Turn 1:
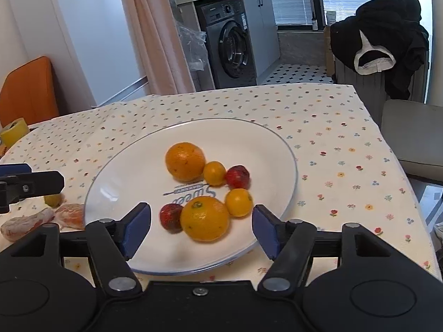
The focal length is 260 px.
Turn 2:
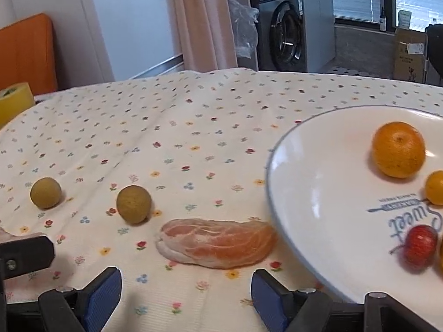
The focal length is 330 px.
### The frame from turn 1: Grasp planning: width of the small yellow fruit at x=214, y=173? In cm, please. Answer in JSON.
{"value_cm": 2.3}

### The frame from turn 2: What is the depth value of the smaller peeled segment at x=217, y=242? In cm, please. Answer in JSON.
{"value_cm": 17.8}

